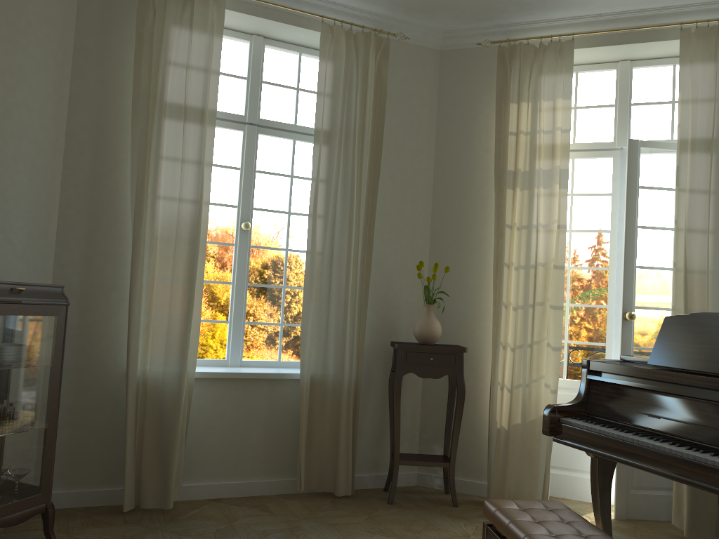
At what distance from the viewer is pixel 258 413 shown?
4402 millimetres

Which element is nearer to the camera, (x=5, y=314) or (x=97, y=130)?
(x=5, y=314)

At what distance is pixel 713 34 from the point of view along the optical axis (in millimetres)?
4168

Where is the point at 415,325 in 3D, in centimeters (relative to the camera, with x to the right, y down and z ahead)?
(41, 41, 457)

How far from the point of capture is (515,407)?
4.48m

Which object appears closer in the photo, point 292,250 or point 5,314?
point 5,314

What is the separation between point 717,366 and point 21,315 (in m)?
3.27

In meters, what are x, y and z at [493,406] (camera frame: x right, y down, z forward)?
(0.99, 1.01, 4.58)

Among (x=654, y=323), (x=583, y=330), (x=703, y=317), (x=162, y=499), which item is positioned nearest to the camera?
(x=703, y=317)

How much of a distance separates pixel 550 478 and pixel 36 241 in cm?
400

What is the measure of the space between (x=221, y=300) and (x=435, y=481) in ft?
7.06

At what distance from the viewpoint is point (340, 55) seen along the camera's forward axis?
4.54 metres

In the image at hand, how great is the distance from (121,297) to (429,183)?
247cm

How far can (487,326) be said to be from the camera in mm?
4771

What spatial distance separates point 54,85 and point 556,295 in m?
3.60

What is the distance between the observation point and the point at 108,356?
13.2ft

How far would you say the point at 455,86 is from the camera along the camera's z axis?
502 centimetres

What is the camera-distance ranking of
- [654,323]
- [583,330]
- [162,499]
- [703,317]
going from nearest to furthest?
[703,317] < [162,499] < [654,323] < [583,330]

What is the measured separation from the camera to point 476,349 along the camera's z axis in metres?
4.79

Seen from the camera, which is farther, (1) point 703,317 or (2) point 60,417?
(2) point 60,417

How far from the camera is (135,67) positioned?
3.98 m

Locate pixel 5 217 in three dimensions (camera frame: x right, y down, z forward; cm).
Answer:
(-204, -30, 359)

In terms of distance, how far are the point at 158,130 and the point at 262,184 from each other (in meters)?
0.98
